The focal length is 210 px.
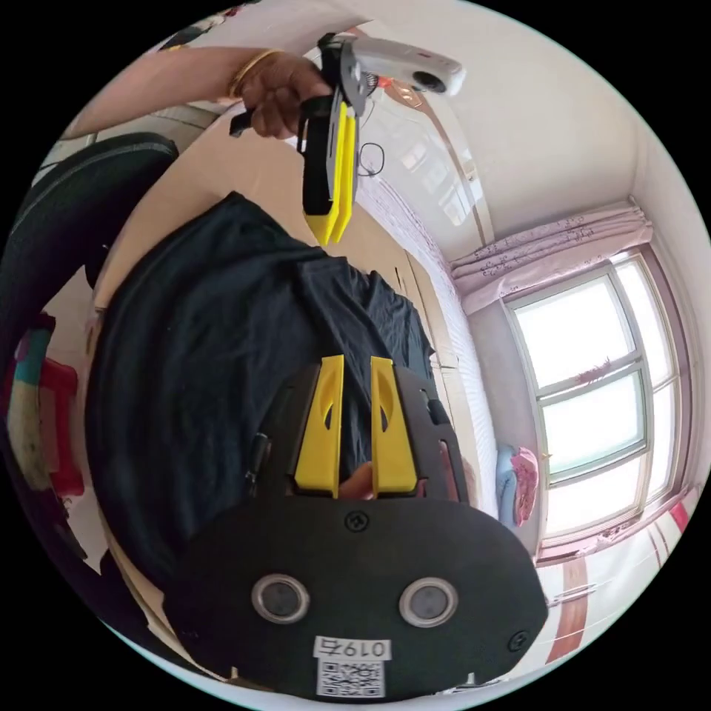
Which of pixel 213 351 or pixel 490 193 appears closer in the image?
pixel 213 351

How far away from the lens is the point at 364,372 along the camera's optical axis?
1.250 ft

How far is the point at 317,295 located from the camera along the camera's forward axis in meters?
0.331

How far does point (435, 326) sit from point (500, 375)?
194.4 cm

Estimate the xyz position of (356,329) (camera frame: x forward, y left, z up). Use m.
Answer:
(0.400, 0.000, 0.062)

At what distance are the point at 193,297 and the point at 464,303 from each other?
2783 millimetres

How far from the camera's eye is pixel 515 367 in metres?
2.187

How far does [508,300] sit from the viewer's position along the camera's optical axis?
2395 mm

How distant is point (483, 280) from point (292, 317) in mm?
2782

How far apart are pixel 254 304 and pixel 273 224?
0.164 metres

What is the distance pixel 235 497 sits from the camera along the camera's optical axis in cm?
16.7

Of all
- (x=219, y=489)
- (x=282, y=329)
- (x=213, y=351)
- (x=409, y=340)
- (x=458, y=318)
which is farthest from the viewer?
(x=458, y=318)

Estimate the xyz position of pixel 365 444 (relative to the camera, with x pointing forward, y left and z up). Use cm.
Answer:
(32.9, -1.5, -13.5)

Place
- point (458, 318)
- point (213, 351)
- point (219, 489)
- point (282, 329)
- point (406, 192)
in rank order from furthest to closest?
point (458, 318)
point (406, 192)
point (282, 329)
point (213, 351)
point (219, 489)

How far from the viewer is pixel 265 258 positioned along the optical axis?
271mm

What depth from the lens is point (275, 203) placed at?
1.092ft

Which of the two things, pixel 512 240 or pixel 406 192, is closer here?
pixel 406 192

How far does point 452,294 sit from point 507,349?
1.089 m

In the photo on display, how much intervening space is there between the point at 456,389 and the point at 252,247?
1.060m

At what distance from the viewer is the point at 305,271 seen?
0.316 m

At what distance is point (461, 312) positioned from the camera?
7.181ft

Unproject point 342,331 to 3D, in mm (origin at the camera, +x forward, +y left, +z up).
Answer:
(366, 25, 54)

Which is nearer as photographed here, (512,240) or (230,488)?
(230,488)
